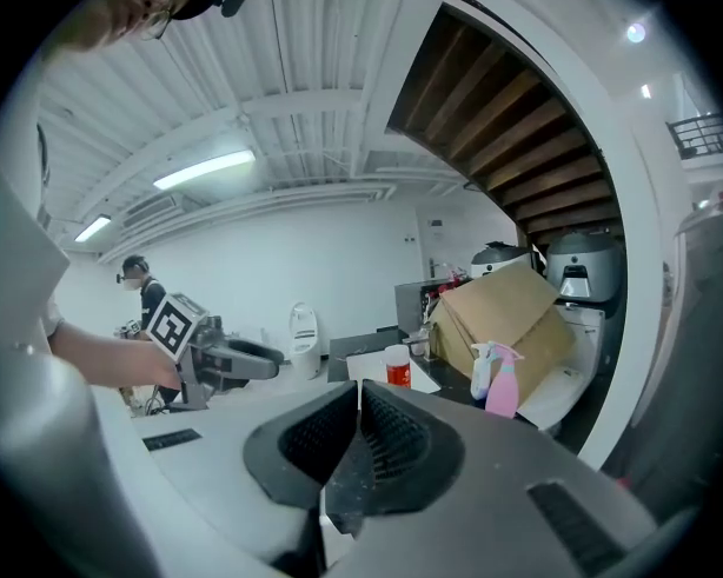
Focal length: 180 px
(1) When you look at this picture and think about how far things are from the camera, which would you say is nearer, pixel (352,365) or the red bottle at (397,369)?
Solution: The red bottle at (397,369).
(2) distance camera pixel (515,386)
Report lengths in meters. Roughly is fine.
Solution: ~0.3 m.
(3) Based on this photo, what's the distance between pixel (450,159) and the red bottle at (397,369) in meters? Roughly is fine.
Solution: ~2.1 m.
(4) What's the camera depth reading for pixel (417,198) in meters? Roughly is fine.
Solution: ~2.9 m.
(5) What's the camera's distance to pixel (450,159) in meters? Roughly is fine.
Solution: ~1.5 m.
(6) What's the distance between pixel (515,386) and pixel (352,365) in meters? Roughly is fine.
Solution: ~0.6 m.
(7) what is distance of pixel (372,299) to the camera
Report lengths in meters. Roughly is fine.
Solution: ~2.8 m.
